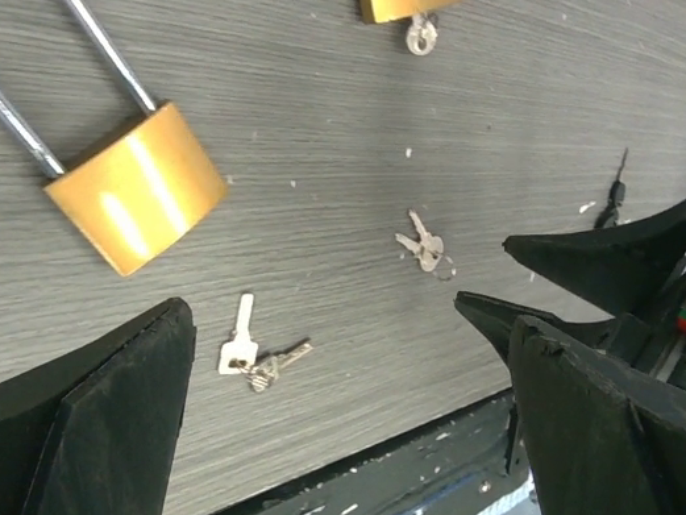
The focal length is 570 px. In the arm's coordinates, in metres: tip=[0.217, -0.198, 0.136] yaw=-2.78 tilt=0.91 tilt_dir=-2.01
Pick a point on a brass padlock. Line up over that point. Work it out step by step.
Brass padlock: at (144, 187)
Spot straight below the gripper: (172, 242)
Error right in the picture ≈ -0.010 m
Error up in the picture ≈ 0.023 m
Picture right, in the arm's axes = (cos(yaw), sin(yaw)) = (cos(-2.78), sin(-2.78)) = (-0.935, -0.354)
Picture up, in the arm's axes = (-sin(yaw), cos(yaw)) = (0.354, -0.935)
Move = error right × picture right + error up × picture up = -0.010 × (-0.935, -0.354) + 0.023 × (0.354, -0.935) = (0.017, -0.018) m
Target = tip + move = (0.217, -0.198) + (0.017, -0.018) = (0.234, -0.216) m
Distance to move = √(0.017² + (-0.018)²) = 0.025 m
Lined up before the move (within 0.02 m)? 0.025 ≥ 0.02, so no
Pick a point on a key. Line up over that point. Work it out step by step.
Key: at (241, 348)
Spot straight below the gripper: (172, 242)
Error right in the picture ≈ 0.037 m
Error up in the picture ≈ -0.064 m
Picture right, in the arm's axes = (cos(yaw), sin(yaw)) = (cos(-2.78), sin(-2.78)) = (-0.935, -0.354)
Picture up, in the arm's axes = (-sin(yaw), cos(yaw)) = (0.354, -0.935)
Move = error right × picture right + error up × picture up = 0.037 × (-0.935, -0.354) + (-0.064) × (0.354, -0.935) = (-0.057, 0.047) m
Target = tip + move = (0.217, -0.198) + (-0.057, 0.047) = (0.160, -0.151) m
Distance to move = √((-0.057)² + 0.047²) = 0.074 m
Lined up before the move (within 0.02 m)? 0.074 ≥ 0.02, so no
